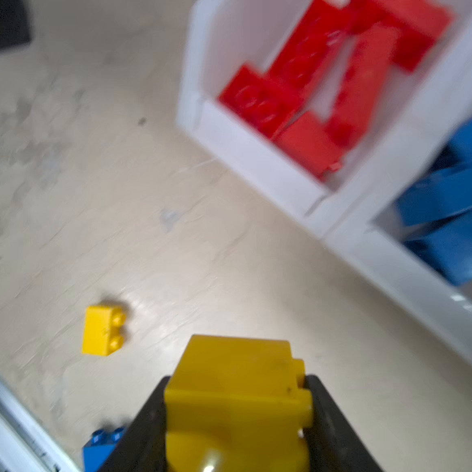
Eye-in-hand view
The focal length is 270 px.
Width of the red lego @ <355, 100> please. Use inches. approximately 0.9 inches
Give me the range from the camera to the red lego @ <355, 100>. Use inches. approximately 6.7 inches
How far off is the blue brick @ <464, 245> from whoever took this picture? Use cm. approximately 15.8 centimeters
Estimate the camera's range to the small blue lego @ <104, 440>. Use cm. approximately 19.3 centimeters
